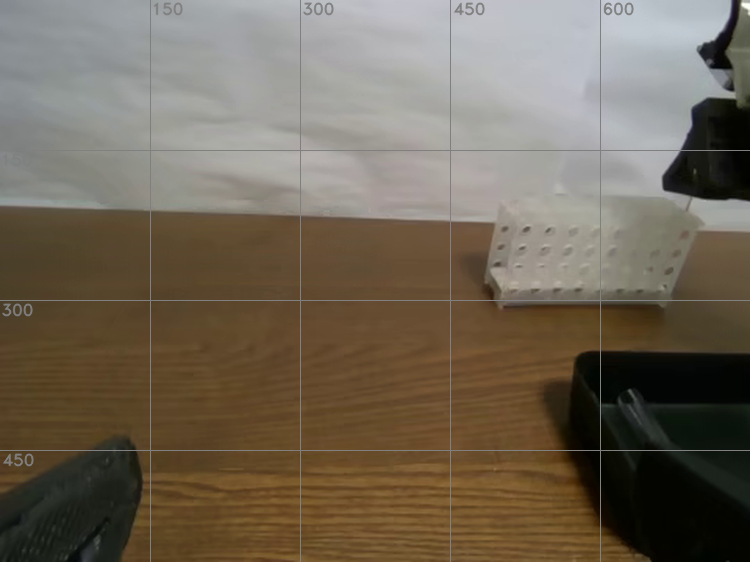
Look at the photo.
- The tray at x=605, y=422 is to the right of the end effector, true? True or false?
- true
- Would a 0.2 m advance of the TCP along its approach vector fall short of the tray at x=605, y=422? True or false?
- false
